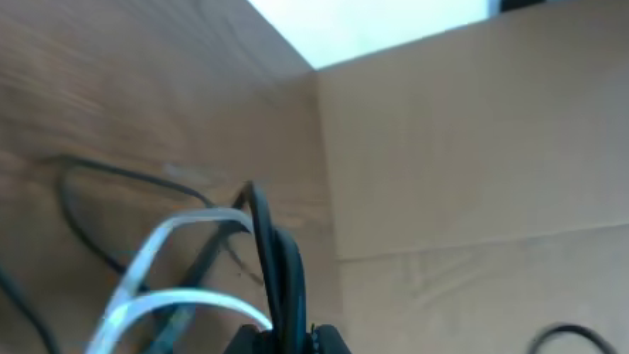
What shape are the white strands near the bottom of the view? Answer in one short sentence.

They are thin and curve over in arcs.

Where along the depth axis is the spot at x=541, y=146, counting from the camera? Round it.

83 cm

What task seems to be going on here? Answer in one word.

Grasping

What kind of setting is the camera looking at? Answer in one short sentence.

It looks like the inside of a brown cardboard box.

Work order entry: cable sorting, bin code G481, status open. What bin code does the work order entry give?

Bin code G481

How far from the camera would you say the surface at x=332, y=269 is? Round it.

89 cm

